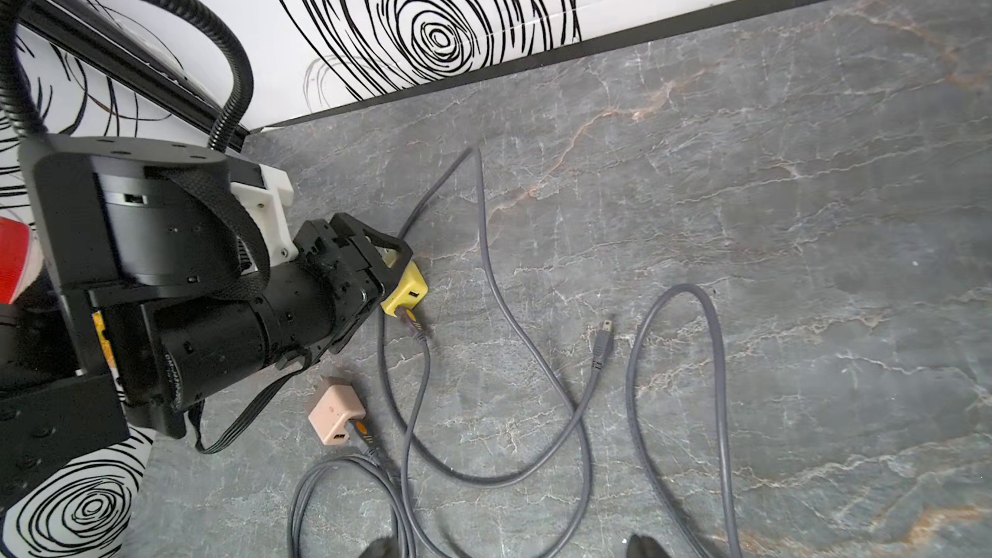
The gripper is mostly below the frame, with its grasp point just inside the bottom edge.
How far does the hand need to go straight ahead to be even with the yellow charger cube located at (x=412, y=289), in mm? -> 268 mm
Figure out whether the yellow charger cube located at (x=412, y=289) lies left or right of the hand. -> left
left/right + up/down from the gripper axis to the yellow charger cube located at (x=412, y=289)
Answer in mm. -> left: 92 mm, then down: 39 mm
